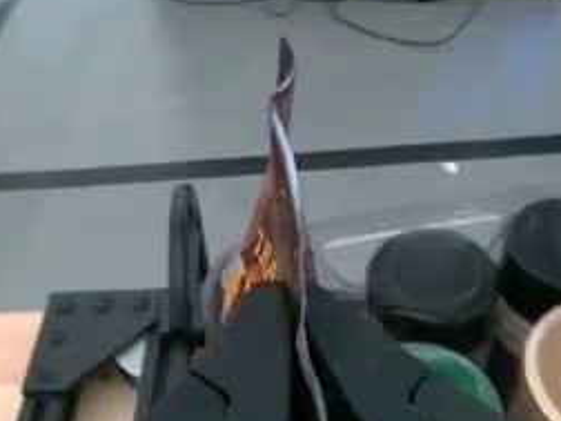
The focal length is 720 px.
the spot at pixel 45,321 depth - 0.36 m.
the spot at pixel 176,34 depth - 2.29 m.
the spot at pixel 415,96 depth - 1.93 m.
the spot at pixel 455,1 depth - 2.28 m.
